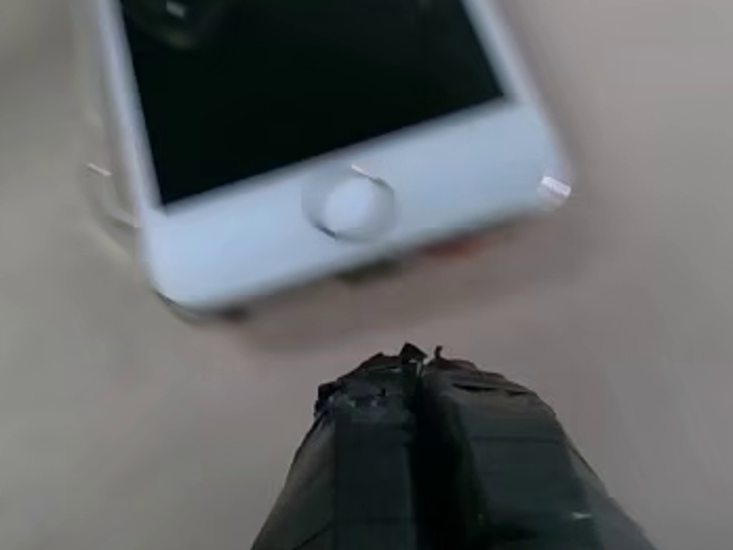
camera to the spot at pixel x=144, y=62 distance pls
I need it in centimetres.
12.7 centimetres

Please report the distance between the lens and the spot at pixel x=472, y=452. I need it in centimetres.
6.8 centimetres

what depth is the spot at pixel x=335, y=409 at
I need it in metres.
0.079 metres

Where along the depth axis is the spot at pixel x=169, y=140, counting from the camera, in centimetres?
12.2 centimetres

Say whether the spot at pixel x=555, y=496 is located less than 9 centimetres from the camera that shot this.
yes

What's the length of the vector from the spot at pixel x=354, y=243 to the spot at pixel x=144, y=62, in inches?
1.8 inches

